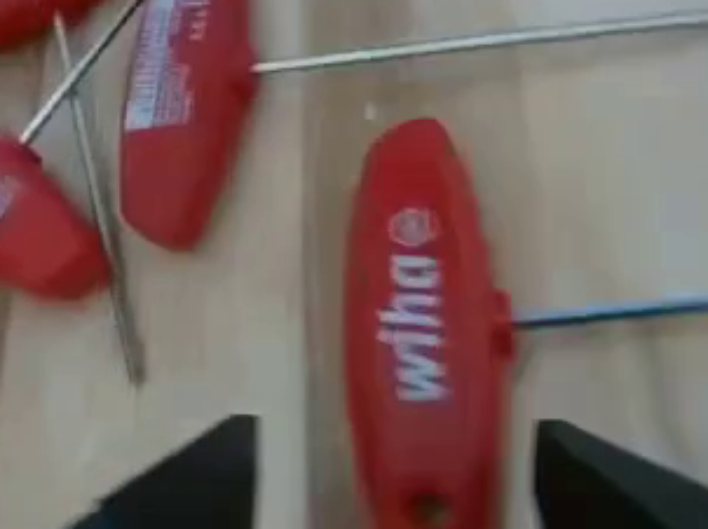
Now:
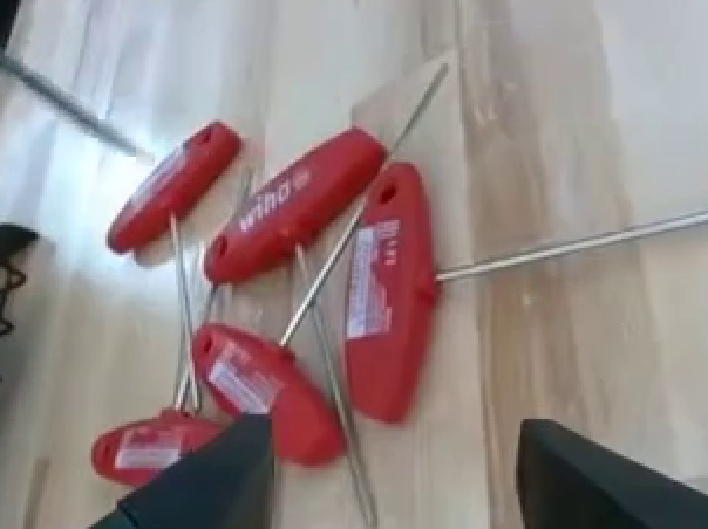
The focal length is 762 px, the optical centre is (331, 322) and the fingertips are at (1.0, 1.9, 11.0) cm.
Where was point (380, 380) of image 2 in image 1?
[167, 191]
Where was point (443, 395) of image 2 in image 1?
[251, 217]
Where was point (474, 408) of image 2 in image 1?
[292, 236]
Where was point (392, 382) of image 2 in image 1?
[183, 196]
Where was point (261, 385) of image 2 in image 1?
out of view
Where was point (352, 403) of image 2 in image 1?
[123, 218]
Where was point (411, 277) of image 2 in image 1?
[222, 61]
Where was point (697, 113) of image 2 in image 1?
out of view
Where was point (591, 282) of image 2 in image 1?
[454, 91]
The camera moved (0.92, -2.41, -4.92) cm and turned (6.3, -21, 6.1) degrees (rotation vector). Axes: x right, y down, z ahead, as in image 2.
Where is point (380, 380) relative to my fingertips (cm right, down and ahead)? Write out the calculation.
In image 1: (167, 191)
Lens distortion: small
Without the rotation = (167, 191) rotated by (-6.3, 21, -6.1) degrees = (441, 281)
Shift in y = 281 - 380 = -99 px
Pixels from centre = 281 - 322 = -41 px
Depth = (focal length * move down - pixels from centre * move ahead) / shift = (762 * (-2.41) - (-41) * (-4.92)) / (-99) = (-1836.42 - 201.72) / (-99) = -2038.14 / (-99) = 20.6 cm
Right of the camera = (x - centre x) * depth / focal length = (380 - 331) * 20.6 / 762 = 1.3 cm
Down from the camera = (y - centre y) * depth / focal length = (380 - 322) * 20.6 / 762 = 1.6 cm
From the fingertips = (right, down, depth) - fingertips = (1.3, 1.6, 20.6) - (1.0, 1.9, 11.0) = (0.3, -0.3, 9.6) cm
Between the fingers? no
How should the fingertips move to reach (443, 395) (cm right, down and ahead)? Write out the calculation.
In image 1: (251, 217)
Lens distortion: small
Without the rotation = (251, 217) rotated by (-6.3, 21, -6.1) degrees = (528, 295)
Shift in y = 295 - 395 = -100 px
Pixels from centre = 295 - 322 = -27 px
Depth = (focal length * move down - pixels from centre * move ahead) / shift = (762 * (-2.41) - (-27) * (-4.92)) / (-100) = (-1836.42 - 132.84) / (-100) = -1969.26 / (-100) = 19.7 cm
Right of the camera = (x - centre x) * depth / focal length = (443 - 331) * 19.7 / 762 = 2.9 cm
Down from the camera = (y - centre y) * depth / focal length = (395 - 322) * 19.7 / 762 = 1.9 cm
From the fingertips = (right, down, depth) - fingertips = (2.9, 1.9, 19.7) - (1.0, 1.9, 11.0) = (1.9, 0.0, 8.7) cm
Between the fingers? no
